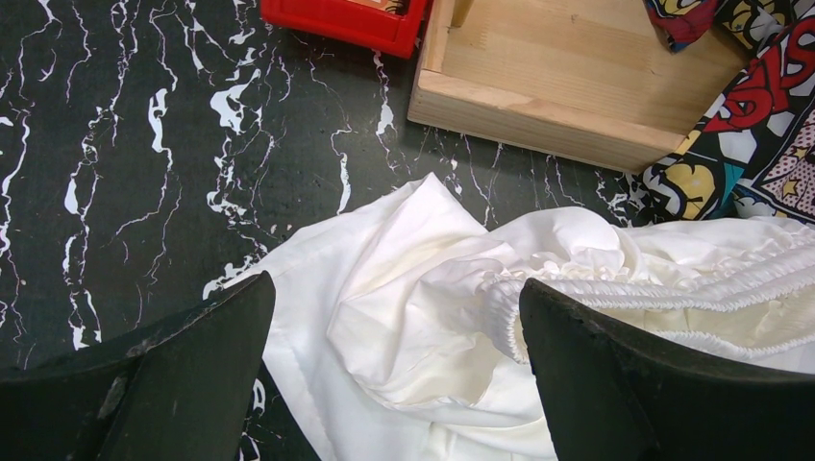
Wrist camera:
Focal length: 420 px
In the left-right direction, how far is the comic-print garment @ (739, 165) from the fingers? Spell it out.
Right by two hundred sixty-two millimetres.
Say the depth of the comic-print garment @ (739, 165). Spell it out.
Three hundred fourteen millimetres.
